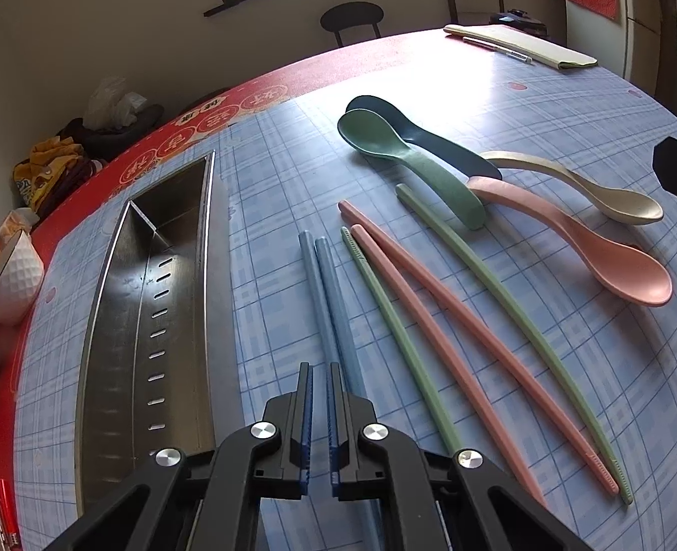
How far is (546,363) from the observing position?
11.1 cm

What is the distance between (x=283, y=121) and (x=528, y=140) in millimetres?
245

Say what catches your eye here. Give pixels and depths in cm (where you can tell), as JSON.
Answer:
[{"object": "stool", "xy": [350, 16]}, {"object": "white bowl", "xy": [15, 280]}, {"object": "pink spoon", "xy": [611, 259]}, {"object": "green spoon", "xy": [400, 154], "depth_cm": 19.1}, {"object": "cream spoon", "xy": [591, 189]}, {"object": "dark blue spoon", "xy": [445, 149], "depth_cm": 18.3}]

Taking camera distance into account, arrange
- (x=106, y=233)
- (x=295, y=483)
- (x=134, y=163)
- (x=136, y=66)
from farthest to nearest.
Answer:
(x=136, y=66), (x=134, y=163), (x=106, y=233), (x=295, y=483)

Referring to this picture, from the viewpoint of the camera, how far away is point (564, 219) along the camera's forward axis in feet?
0.431

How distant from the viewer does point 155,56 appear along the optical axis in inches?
30.81

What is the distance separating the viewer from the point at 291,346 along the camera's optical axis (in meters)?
0.149

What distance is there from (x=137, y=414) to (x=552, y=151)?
347 millimetres

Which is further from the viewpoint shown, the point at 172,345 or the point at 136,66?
the point at 136,66

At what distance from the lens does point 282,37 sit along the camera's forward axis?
2.994 ft

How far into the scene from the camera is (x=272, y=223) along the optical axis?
20.5cm

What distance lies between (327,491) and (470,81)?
0.391 meters

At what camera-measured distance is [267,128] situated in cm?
30.3

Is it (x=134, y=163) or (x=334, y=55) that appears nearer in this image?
(x=134, y=163)

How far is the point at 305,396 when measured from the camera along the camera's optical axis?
0.324 ft

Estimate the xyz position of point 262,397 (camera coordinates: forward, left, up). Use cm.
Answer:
(13.6, 3.6, -5.8)

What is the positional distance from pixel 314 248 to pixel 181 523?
0.507ft

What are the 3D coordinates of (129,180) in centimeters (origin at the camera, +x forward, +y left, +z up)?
(35.2, 29.4, 14.1)
